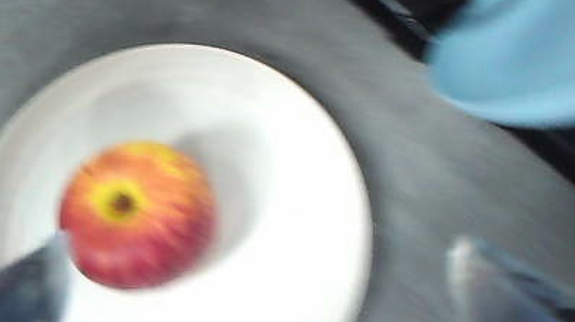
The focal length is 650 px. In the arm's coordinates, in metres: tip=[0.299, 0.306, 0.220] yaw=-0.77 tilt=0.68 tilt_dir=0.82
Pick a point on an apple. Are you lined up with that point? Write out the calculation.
Apple: at (140, 203)
Spot straight below the gripper: (267, 306)
Error right in the picture ≈ -0.055 m
Error up in the picture ≈ 0.039 m
Picture right, in the arm's axes = (cos(yaw), sin(yaw)) = (cos(-0.77), sin(-0.77)) = (0.718, -0.696)
Picture up, in the arm's axes = (-sin(yaw), cos(yaw)) = (0.696, 0.718)
Move = error right × picture right + error up × picture up = -0.055 × (0.718, -0.696) + 0.039 × (0.696, 0.718) = (-0.012, 0.066) m
Goal = tip + move = (0.299, 0.306) + (-0.012, 0.066) = (0.287, 0.372) m
Length of the move = √((-0.012)² + 0.066²) = 0.067 m
Lined up (within 0.02 m)? 0.067 ≥ 0.02, so no
